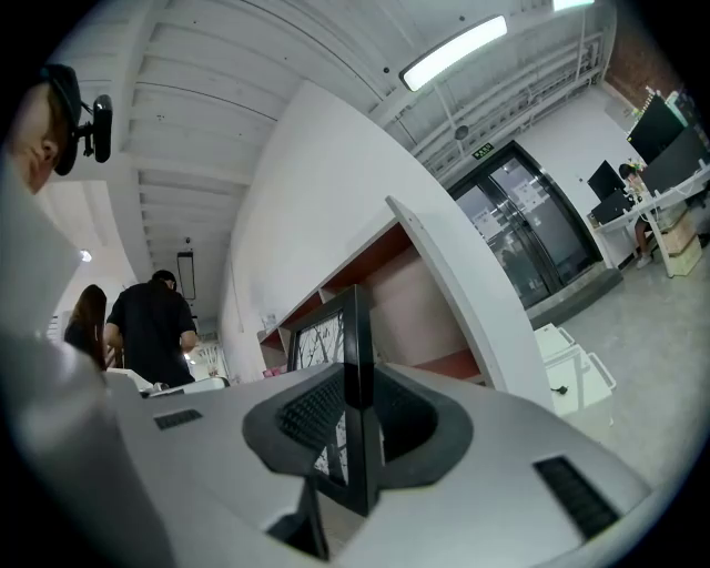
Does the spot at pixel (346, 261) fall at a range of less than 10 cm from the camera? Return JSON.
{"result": false}
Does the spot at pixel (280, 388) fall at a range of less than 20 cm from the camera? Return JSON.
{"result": true}
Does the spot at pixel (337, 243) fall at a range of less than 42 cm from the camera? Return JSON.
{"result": false}
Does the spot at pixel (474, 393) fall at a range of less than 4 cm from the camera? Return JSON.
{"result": false}
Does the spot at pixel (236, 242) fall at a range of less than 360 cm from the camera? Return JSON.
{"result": true}
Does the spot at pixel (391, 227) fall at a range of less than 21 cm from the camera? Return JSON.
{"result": false}
